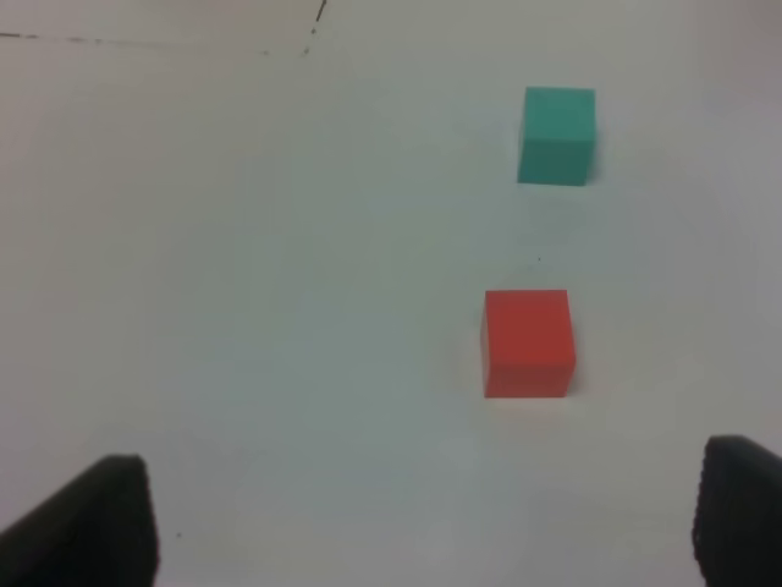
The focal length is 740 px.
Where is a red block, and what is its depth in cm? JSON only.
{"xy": [528, 345], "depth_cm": 35.6}
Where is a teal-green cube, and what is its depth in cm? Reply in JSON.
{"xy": [557, 141], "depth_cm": 43.0}
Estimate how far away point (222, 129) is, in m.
0.493
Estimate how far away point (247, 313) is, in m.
0.412
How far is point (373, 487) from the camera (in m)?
0.357
